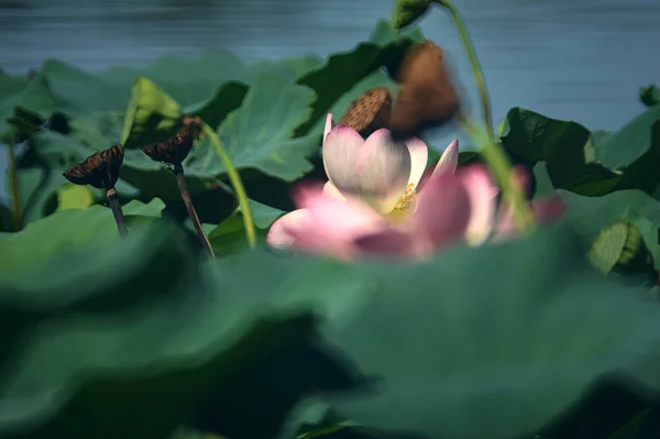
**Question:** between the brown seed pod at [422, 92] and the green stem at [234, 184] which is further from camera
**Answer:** green stem

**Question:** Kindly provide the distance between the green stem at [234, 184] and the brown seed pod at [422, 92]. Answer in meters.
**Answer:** 0.36

